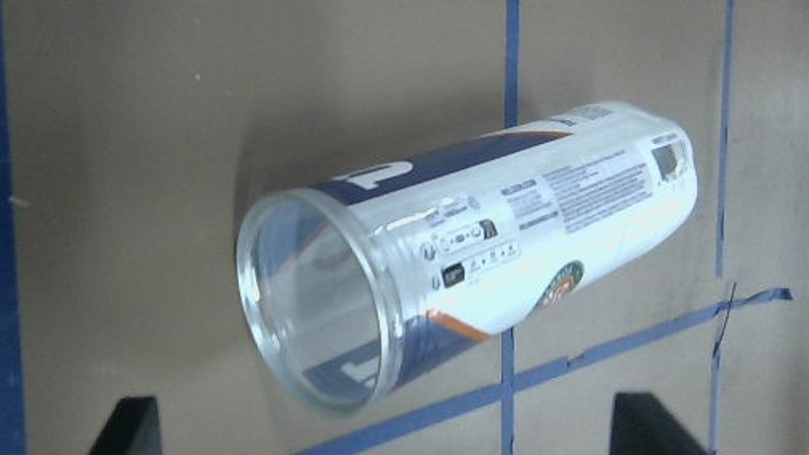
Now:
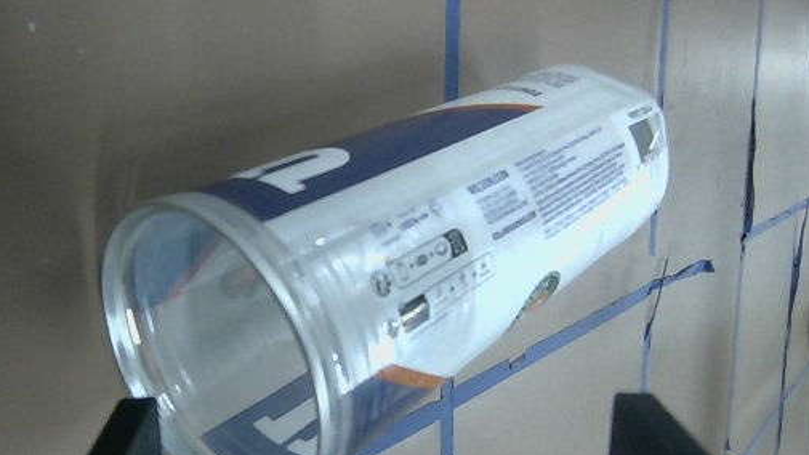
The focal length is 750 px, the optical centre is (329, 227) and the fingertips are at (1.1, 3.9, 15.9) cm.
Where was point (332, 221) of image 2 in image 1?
[396, 208]
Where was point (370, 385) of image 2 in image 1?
[418, 324]
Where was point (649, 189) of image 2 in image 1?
[674, 204]
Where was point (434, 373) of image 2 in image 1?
[469, 322]
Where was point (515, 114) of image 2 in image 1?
[548, 139]
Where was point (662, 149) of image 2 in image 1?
[686, 171]
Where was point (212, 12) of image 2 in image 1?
[320, 64]
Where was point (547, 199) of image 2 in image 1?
[568, 203]
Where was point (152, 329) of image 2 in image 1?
[269, 291]
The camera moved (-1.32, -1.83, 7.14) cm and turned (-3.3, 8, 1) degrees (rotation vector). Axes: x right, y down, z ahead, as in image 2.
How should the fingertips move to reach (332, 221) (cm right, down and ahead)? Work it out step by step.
In image 1: (396, 208)
Lens distortion: small
Without the rotation = (396, 208) rotated by (3.3, -8, -1) degrees = (290, 164)
Shift in y = 164 - 221 = -57 px
Pixels from centre = 164 - 227 = -63 px
Depth = (focal length · move down - pixels from centre · move ahead) / shift = (750 · (-1.83) - (-63) · 7.14) / (-57) = (-1372.5 - (-449.82)) / (-57) = -922.68 / (-57) = 16.2 cm
Right of the camera = (x - centre x) · depth / focal length = (332 - 329) · 16.2 / 750 = 0.1 cm
Down from the camera = (y - centre y) · depth / focal length = (221 - 227) · 16.2 / 750 = -0.1 cm
Offset = (right, down, depth) - fingertips = (0.1, -0.1, 16.2) - (1.1, 3.9, 15.9) = (-1.0, -4.0, 0.3) cm
Between the fingers? no
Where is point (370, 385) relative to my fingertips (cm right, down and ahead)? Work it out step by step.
In image 1: (418, 324)
Lens distortion: small
Without the rotation = (418, 324) rotated by (3.3, -8, -1) degrees = (314, 279)
Shift in y = 279 - 385 = -106 px
Pixels from centre = 279 - 227 = 52 px
Depth = (focal length · move down - pixels from centre · move ahead) / shift = (750 · (-1.83) - 52 · 7.14) / (-106) = (-1372.5 - 371.28) / (-106) = -1743.78 / (-106) = 16.5 cm
Right of the camera = (x - centre x) · depth / focal length = (370 - 329) · 16.5 / 750 = 0.9 cm
Down from the camera = (y - centre y) · depth / focal length = (385 - 227) · 16.5 / 750 = 3.5 cm
Offset = (right, down, depth) - fingertips = (0.9, 3.5, 16.5) - (1.1, 3.9, 15.9) = (-0.2, -0.4, 0.6) cm
Between the fingers? maybe
